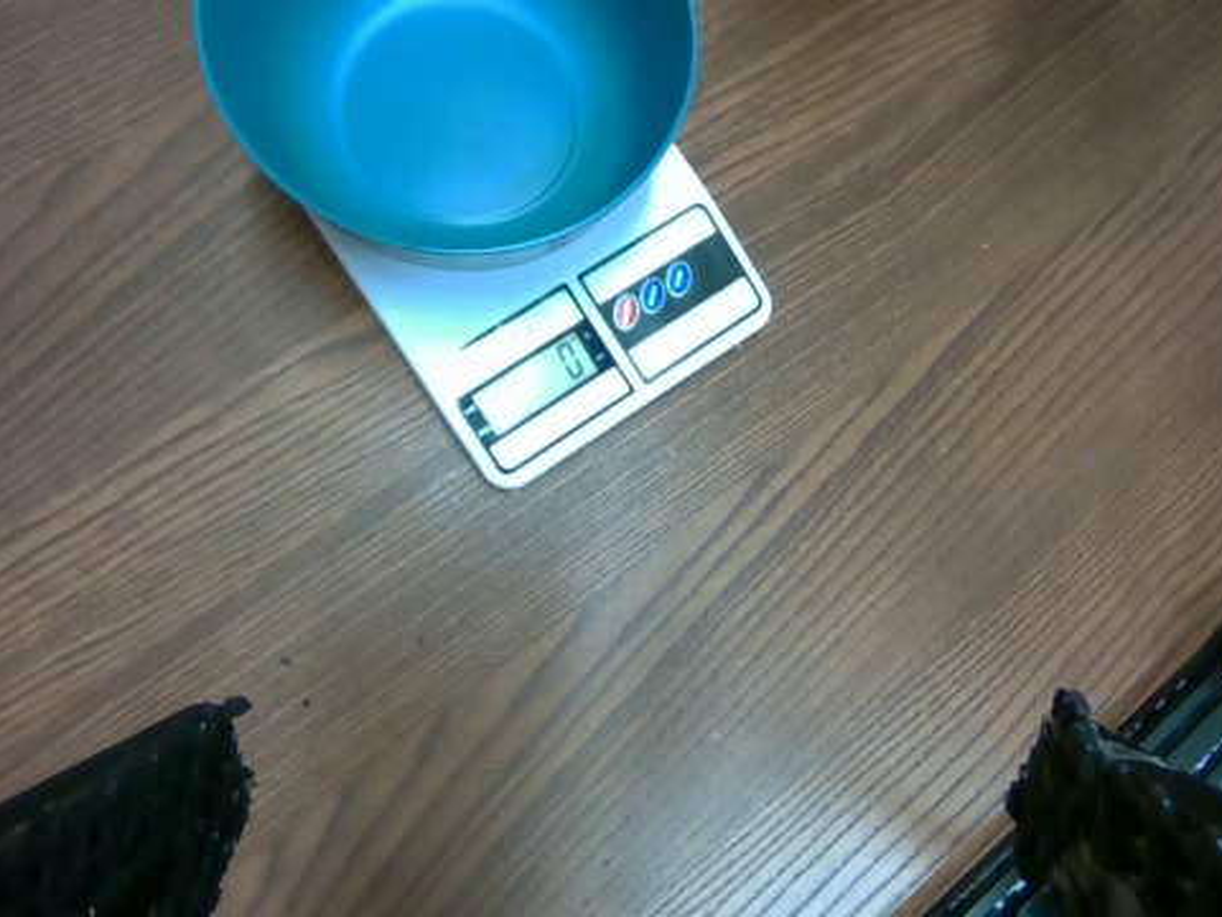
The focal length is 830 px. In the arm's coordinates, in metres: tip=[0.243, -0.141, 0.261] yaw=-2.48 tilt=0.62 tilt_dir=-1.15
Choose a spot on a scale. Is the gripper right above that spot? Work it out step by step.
Scale: pixel (548, 342)
Spot straight below the gripper: (540, 625)
Offset right in the picture ≈ 0.000 m
Offset up in the picture ≈ 0.120 m
Picture right, in the arm's axes = (cos(yaw), sin(yaw)) = (cos(-2.48), sin(-2.48)) = (-0.789, -0.614)
Picture up, in the arm's axes = (-sin(yaw), cos(yaw)) = (0.614, -0.789)
Move = offset right × picture right + offset up × picture up = 0.000 × (-0.789, -0.614) + 0.120 × (0.614, -0.789) = (0.074, -0.095) m
Goal = tip + move = (0.243, -0.141) + (0.074, -0.095) = (0.317, -0.236) m
Length of the move = √(0.074² + (-0.095)²) = 0.120 m
Lined up (within 0.02 m)? 0.120 ≥ 0.02, so no
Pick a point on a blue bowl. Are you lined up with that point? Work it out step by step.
Blue bowl: pixel (456, 123)
Spot straight below the gripper: (540, 625)
Offset right in the picture ≈ -0.042 m
Offset up in the picture ≈ 0.209 m
Picture right, in the arm's axes = (cos(yaw), sin(yaw)) = (cos(-2.48), sin(-2.48)) = (-0.789, -0.614)
Picture up, in the arm's axes = (-sin(yaw), cos(yaw)) = (0.614, -0.789)
Move = offset right × picture right + offset up × picture up = -0.042 × (-0.789, -0.614) + 0.209 × (0.614, -0.789) = (0.161, -0.139) m
Goal = tip + move = (0.243, -0.141) + (0.161, -0.139) = (0.404, -0.280) m
Length of the move = √(0.161² + (-0.139)²) = 0.213 m
Lined up (within 0.02 m)? 0.213 ≥ 0.02, so no
